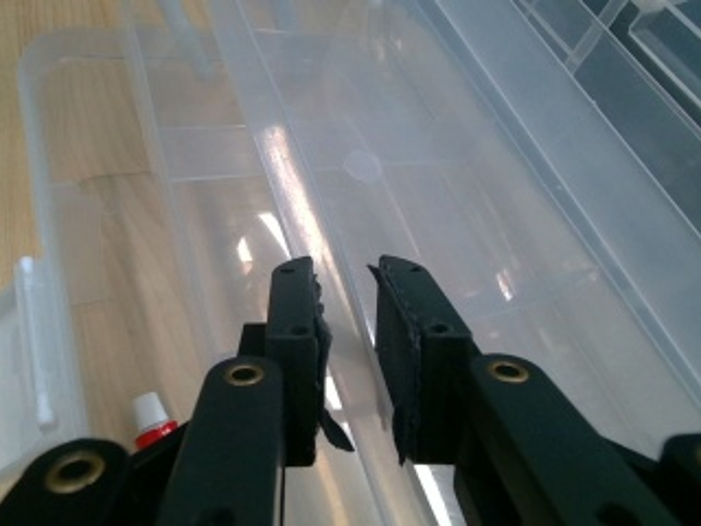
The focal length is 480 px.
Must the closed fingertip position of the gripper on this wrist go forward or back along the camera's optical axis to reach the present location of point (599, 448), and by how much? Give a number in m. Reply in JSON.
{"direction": "back", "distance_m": 0.055}

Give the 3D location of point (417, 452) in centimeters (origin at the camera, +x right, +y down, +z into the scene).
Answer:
(1.1, 3.2, 8.1)

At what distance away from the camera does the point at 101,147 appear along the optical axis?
315mm

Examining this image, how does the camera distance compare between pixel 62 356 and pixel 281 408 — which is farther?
pixel 62 356

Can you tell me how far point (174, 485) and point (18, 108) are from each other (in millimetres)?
360

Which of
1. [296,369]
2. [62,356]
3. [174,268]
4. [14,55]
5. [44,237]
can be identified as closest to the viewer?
[296,369]

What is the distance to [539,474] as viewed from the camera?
5.3cm

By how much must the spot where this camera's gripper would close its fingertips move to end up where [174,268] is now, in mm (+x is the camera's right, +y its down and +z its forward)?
(-108, -3, 175)

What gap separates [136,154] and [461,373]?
12.38 inches

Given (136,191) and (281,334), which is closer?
(281,334)

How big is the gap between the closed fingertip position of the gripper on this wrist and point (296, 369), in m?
0.038

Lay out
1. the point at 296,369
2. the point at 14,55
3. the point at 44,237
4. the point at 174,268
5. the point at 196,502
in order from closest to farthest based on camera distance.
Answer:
1. the point at 196,502
2. the point at 296,369
3. the point at 44,237
4. the point at 174,268
5. the point at 14,55

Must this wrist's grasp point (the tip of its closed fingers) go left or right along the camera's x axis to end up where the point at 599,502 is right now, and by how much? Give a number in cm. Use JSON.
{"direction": "right", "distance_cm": 2.7}

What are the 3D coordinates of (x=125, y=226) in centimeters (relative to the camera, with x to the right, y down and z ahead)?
(-14.3, -2.3, 29.1)

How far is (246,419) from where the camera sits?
60 mm

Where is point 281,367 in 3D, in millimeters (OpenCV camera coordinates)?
(-11, 17, 76)

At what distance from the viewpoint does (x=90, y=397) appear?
0.760 feet

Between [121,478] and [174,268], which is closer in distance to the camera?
[121,478]

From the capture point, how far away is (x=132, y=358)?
250 millimetres

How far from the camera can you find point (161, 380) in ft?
0.819

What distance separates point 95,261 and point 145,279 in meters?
0.031

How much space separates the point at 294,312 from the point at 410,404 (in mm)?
25

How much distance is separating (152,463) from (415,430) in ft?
0.138

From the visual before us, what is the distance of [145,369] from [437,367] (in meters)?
0.217

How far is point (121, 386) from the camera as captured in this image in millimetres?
240

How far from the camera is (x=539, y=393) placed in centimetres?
6.7

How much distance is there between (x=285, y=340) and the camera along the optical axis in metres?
0.076
